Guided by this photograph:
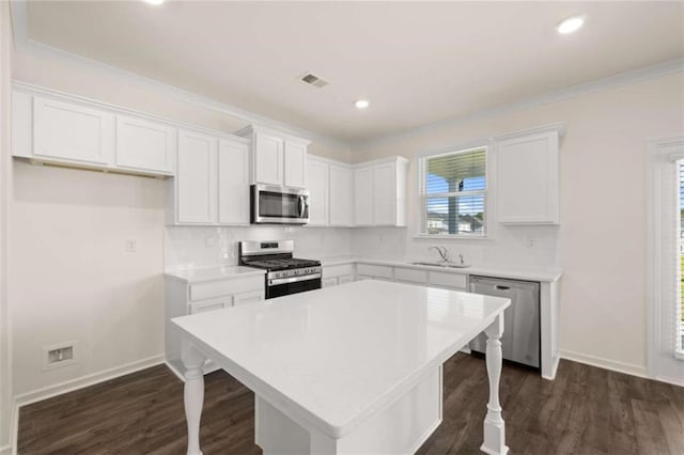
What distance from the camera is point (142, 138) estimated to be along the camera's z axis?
2670mm

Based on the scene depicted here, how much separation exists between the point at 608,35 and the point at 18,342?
195 inches

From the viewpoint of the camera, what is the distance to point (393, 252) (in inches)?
183

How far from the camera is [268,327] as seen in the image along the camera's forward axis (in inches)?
54.1

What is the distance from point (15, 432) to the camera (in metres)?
1.99

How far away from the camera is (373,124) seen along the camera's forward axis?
4270 millimetres

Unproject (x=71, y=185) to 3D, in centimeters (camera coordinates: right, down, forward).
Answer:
(-222, -35, 255)

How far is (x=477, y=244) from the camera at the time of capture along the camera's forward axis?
12.6 ft

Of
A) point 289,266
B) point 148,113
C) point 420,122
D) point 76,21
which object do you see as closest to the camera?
point 76,21

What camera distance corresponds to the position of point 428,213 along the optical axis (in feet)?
14.4

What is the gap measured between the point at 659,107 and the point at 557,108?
2.56ft

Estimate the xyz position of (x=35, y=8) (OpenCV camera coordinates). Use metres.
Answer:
(-1.99, -1.42, 2.02)

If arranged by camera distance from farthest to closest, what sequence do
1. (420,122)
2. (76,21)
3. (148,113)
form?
(420,122) → (148,113) → (76,21)

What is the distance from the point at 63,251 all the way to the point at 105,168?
75 centimetres

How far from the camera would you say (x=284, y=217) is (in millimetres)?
3674

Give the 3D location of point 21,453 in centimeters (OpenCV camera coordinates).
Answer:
(-188, 133, 183)

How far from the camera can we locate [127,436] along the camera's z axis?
197 centimetres

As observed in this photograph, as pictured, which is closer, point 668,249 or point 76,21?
point 76,21

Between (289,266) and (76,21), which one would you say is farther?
(289,266)

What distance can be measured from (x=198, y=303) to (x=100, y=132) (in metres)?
1.57

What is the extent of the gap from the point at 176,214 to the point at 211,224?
0.33 meters

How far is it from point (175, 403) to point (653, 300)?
4.08 metres

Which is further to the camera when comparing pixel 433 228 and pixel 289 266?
pixel 433 228
